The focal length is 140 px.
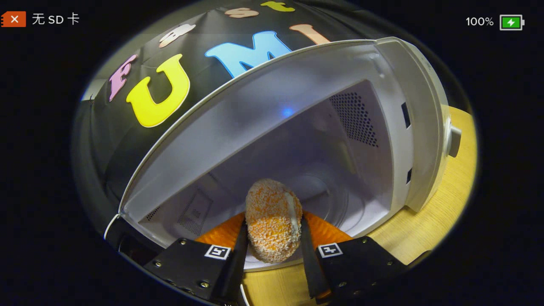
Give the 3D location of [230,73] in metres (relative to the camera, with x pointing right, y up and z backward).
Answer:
(-0.154, 0.343, -0.397)

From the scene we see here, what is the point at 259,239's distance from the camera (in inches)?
3.75

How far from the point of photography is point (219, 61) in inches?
14.69

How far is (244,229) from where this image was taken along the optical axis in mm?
102

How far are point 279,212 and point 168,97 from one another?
560 mm

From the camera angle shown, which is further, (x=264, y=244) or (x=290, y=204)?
(x=290, y=204)

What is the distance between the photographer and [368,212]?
0.138 m

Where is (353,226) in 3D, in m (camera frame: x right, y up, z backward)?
(0.110, -0.109, -0.138)

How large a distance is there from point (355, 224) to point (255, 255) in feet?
0.451

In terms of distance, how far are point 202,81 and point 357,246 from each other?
0.590 meters

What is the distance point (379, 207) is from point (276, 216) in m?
0.146

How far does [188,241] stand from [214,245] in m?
0.020

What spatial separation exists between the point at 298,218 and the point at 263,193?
0.043 meters

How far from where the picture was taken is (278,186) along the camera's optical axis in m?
0.126

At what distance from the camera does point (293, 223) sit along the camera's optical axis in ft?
0.343

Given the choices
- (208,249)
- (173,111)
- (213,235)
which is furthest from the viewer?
(173,111)

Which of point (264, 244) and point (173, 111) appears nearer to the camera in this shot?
point (264, 244)

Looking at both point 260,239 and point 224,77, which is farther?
point 224,77

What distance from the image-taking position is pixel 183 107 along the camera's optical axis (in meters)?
0.391

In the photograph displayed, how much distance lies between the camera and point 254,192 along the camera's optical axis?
0.402 feet

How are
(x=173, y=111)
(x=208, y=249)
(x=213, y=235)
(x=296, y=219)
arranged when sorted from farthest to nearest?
(x=173, y=111) > (x=296, y=219) > (x=213, y=235) > (x=208, y=249)

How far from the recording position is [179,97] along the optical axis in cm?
36.8

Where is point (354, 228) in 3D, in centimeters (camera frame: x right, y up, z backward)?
(11.0, -11.0, -13.4)
